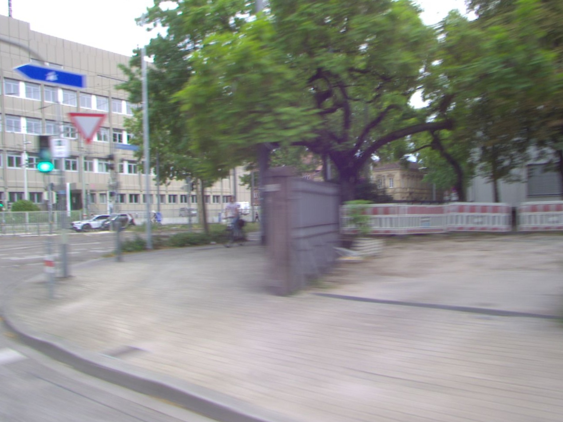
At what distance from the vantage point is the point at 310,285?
288 inches

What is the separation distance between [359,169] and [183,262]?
27.8 feet

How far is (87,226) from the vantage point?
1597 inches

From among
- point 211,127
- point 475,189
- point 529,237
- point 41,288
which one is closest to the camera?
point 41,288

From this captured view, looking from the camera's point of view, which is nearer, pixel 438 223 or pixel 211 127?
pixel 211 127

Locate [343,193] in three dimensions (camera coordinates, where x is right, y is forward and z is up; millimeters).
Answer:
(2578, 17680, 688)

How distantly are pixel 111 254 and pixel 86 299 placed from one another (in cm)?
894

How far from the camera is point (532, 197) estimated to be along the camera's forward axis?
102 ft

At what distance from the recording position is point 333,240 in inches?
356

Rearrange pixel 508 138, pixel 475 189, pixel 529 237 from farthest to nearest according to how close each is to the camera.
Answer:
pixel 475 189 > pixel 508 138 > pixel 529 237

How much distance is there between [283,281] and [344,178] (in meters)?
11.5

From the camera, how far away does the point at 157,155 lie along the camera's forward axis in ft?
150

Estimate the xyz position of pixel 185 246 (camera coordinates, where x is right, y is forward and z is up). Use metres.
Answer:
(-3.91, 18.32, -1.41)

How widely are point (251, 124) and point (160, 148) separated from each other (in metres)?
30.0

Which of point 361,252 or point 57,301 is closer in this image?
point 57,301

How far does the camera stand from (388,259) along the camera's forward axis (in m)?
9.87

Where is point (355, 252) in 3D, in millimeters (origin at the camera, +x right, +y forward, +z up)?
(1906, 10953, -1016)

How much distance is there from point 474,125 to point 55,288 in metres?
18.7

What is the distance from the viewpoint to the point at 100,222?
41285 millimetres

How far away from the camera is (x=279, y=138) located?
10.3m

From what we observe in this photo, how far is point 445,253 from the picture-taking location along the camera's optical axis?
32.9 ft

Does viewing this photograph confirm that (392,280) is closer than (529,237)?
Yes

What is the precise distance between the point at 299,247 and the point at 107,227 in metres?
34.2
